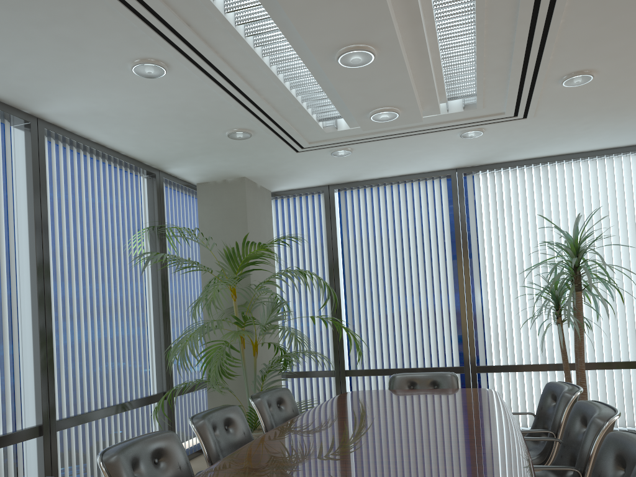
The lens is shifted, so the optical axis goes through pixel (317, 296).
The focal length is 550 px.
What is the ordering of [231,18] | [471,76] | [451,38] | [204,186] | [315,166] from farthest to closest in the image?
[204,186] > [315,166] > [471,76] > [451,38] > [231,18]

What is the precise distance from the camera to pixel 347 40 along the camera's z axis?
2.83 m

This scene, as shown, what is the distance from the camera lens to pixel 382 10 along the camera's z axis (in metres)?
2.58

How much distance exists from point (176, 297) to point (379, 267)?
239cm

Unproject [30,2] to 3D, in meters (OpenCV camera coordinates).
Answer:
(-1.40, -1.43, 2.66)

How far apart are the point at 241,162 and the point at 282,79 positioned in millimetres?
1899

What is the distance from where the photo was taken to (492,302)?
623 centimetres

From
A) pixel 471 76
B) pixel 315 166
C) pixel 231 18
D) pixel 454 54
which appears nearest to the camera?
pixel 231 18

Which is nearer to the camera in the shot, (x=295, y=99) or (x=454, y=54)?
(x=454, y=54)

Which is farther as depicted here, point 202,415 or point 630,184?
point 630,184

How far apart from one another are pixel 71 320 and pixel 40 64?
2.01m

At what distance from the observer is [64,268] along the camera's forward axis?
14.3ft

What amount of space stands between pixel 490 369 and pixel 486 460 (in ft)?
12.7

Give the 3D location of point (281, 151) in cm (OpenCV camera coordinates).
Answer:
(-35, -139, 526)

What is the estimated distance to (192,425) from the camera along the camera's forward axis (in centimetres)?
333

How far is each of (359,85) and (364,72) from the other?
6.7 inches

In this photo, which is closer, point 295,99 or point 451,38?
point 451,38

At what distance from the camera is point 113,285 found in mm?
4972

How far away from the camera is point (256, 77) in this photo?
3.63 m

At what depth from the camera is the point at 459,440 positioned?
286cm

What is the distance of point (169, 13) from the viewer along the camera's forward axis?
280 cm

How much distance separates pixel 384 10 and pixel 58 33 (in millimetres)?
1756

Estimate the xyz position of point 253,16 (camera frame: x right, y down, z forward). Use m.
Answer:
(-0.35, -1.51, 2.96)
